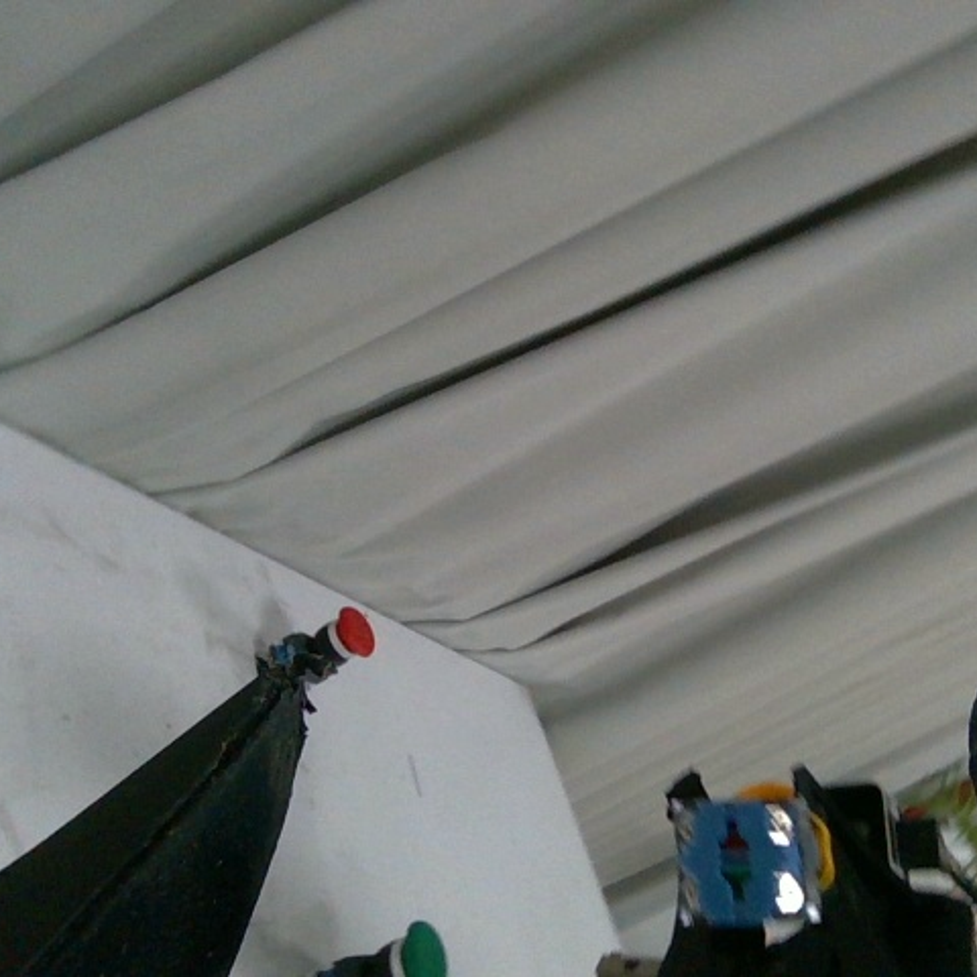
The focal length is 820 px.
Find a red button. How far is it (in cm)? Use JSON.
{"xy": [357, 636], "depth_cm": 56.0}
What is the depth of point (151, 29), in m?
0.296
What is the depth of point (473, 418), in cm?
53.9
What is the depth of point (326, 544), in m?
0.643
